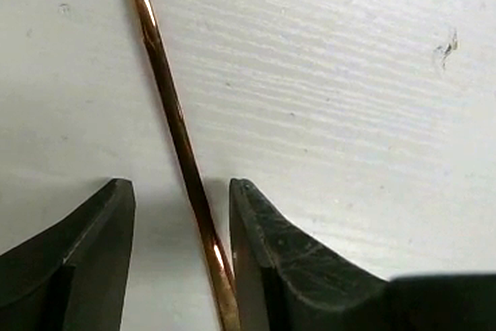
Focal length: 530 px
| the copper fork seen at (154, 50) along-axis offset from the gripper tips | 2.3 cm |
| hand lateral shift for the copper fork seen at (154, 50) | 0.6 cm to the left |
